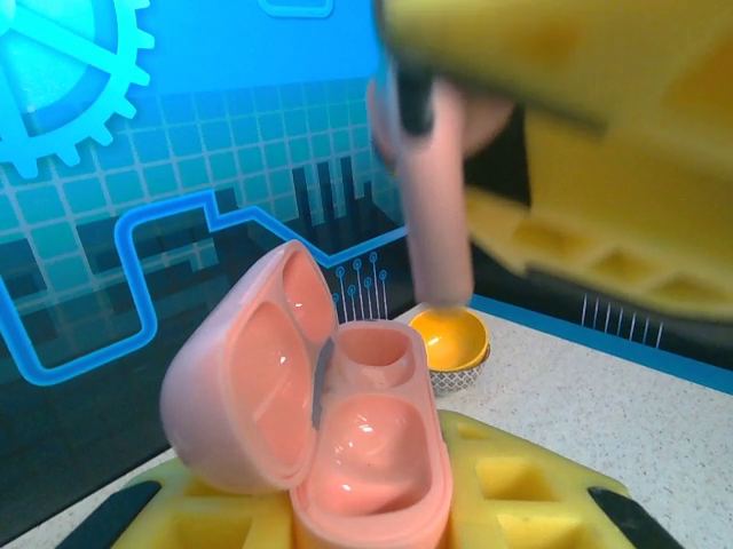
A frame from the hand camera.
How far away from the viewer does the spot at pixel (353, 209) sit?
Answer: 688 millimeters
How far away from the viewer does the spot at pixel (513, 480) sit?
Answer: 66 millimeters
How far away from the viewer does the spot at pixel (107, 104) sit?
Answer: 430 millimeters
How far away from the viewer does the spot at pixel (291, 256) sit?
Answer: 88 millimeters
